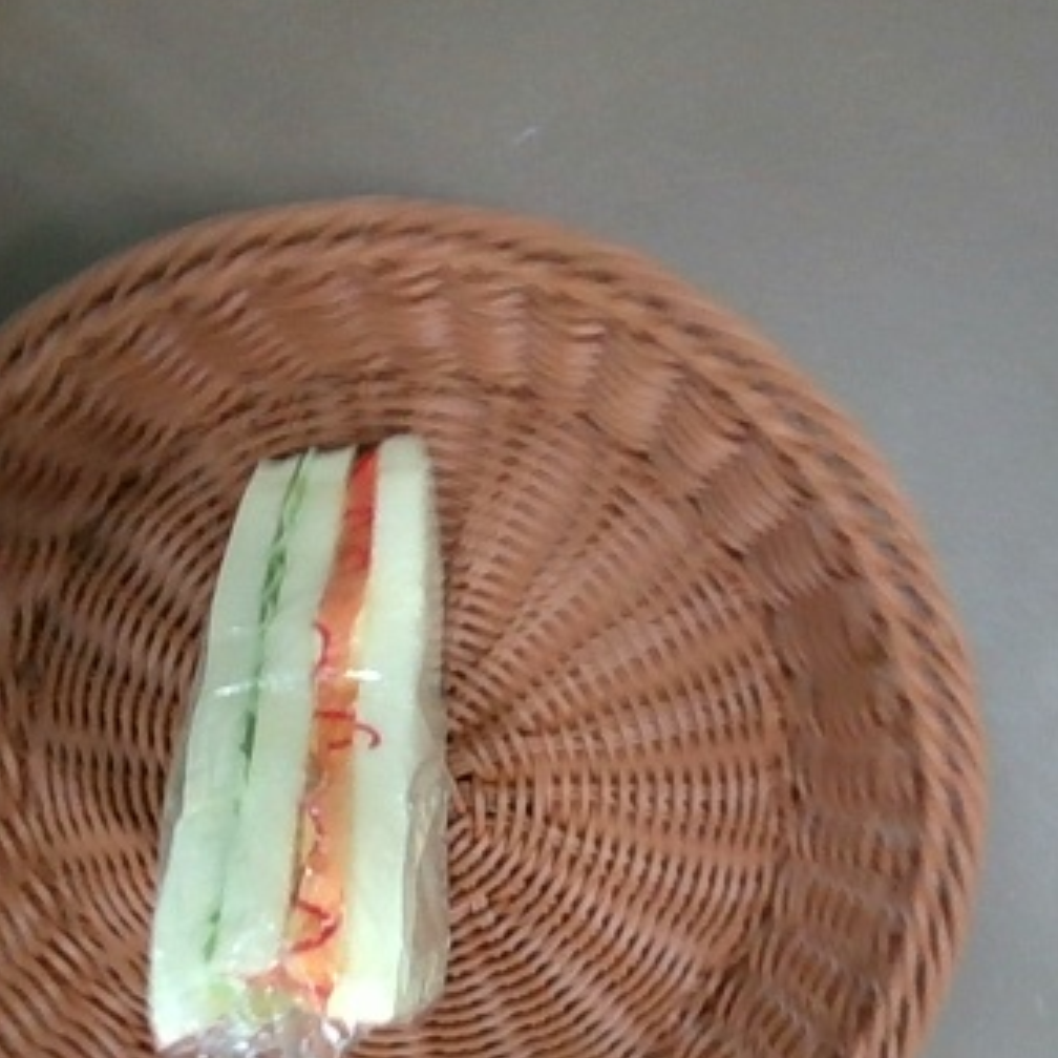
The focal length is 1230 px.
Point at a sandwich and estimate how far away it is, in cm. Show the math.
Location: (303, 757)
Edge pixels: (174, 765), (445, 765)
Size in the image = 445 - 174 = 271 px
Real size ~ 6.2 cm
Distance = focal length * real size / size in the image = 1230 * 6.2 / 271 = 28.1 cm
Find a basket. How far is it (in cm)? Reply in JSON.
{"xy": [732, 722], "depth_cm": 32.3}
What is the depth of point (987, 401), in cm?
31.9
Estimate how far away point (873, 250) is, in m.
0.314
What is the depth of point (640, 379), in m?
0.293
